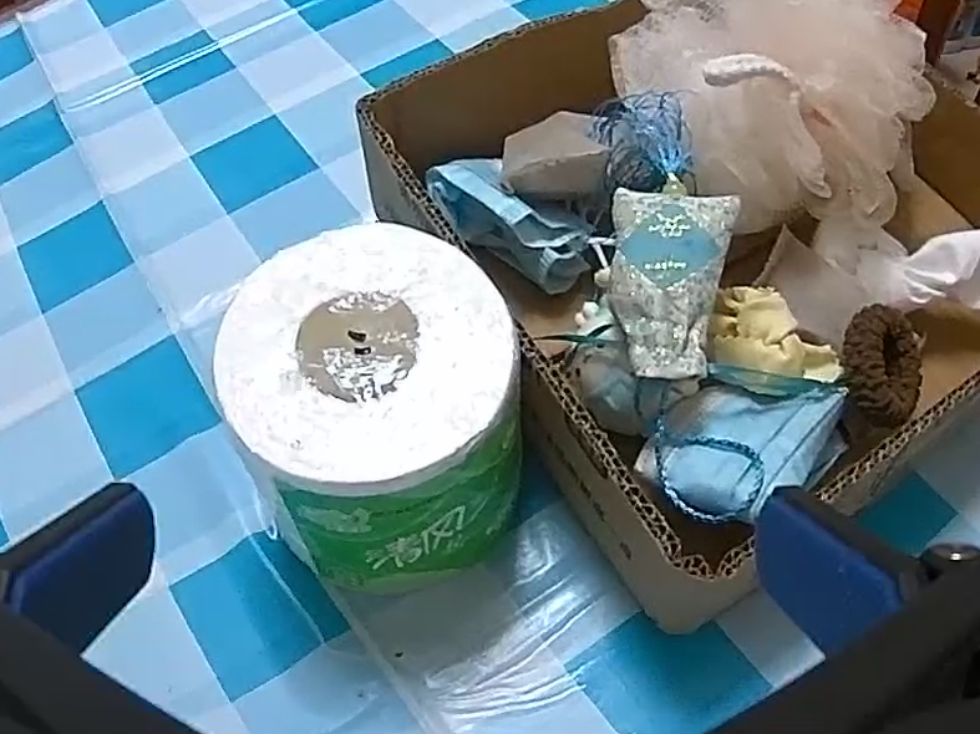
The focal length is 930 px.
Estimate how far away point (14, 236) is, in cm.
48.0
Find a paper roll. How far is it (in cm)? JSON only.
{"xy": [365, 350], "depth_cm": 29.3}
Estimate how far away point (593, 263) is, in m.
0.40
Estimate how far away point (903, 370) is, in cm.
33.6
